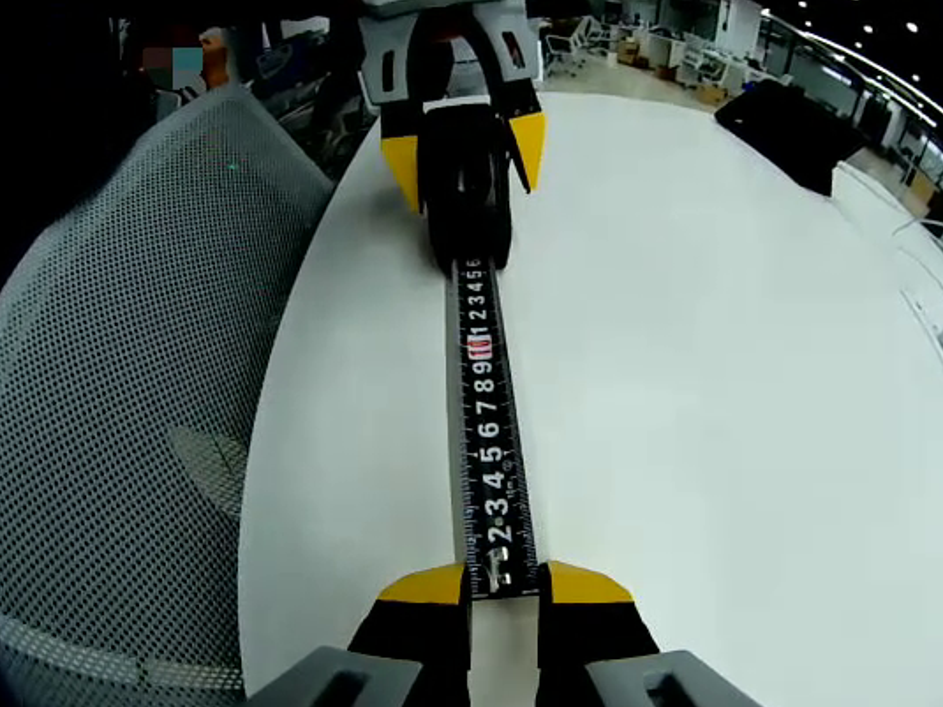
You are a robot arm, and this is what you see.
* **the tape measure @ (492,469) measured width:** 23 millimeters.
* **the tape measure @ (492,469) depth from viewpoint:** 134 millimeters.
